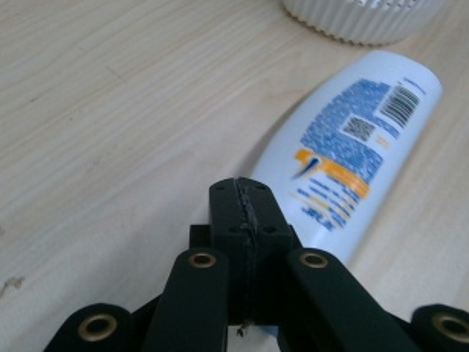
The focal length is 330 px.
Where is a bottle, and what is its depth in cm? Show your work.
Position in the image: (335, 155)
Edges: (290, 115), (395, 174)
Span in pixels = sqrt((395 - 290)^2 + (174 - 115)^2) = 120 px
Real span: about 5.9 cm
Distance from the camera = focal length * real span / span in pixels = 330 * 5.9 / 120 = 16.2 cm
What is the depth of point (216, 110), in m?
0.20
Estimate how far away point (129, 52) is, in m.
0.22
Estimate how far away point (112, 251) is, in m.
0.16
